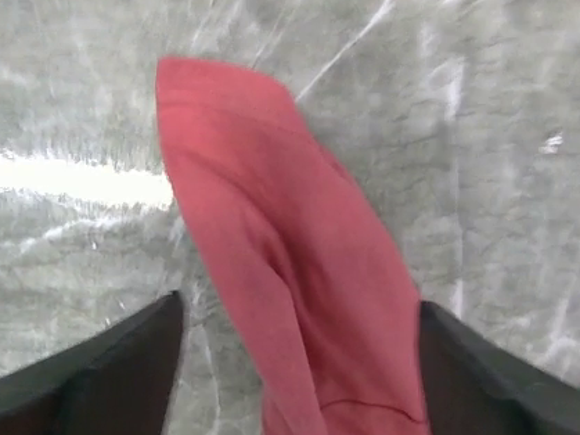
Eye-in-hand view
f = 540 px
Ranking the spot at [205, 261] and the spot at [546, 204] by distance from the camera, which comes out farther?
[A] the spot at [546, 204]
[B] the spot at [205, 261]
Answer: [A]
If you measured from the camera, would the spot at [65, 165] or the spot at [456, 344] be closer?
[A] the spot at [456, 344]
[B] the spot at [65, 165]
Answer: [A]
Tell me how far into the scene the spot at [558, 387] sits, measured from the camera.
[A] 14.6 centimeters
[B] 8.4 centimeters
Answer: [B]
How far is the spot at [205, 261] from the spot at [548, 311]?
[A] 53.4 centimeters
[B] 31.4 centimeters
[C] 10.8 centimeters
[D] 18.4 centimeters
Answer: [D]
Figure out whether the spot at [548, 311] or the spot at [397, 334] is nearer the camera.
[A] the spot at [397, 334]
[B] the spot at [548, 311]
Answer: [A]
